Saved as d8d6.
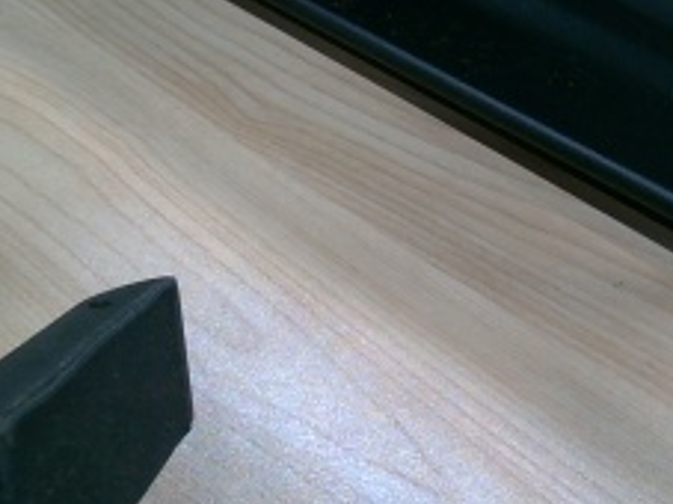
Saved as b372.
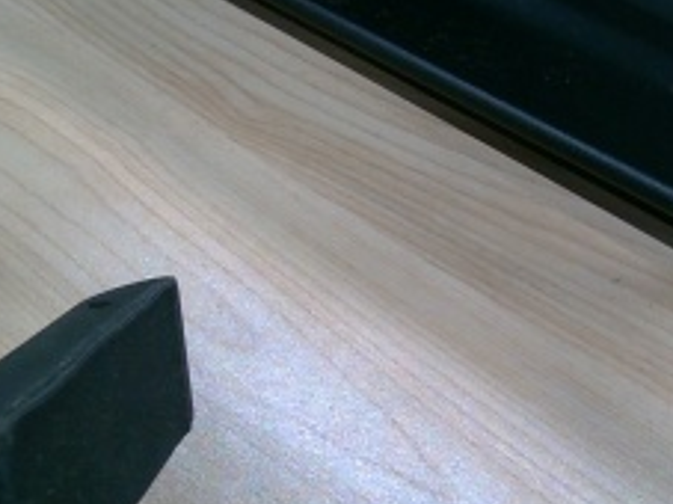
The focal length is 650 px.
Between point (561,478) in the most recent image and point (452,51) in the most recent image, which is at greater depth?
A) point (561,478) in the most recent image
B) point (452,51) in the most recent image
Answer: B)
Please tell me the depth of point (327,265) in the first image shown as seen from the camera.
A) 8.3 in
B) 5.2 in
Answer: A)
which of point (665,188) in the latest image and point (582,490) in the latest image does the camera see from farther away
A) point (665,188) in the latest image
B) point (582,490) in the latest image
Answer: A)
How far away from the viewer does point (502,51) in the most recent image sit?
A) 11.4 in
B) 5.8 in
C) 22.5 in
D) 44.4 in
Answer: A)
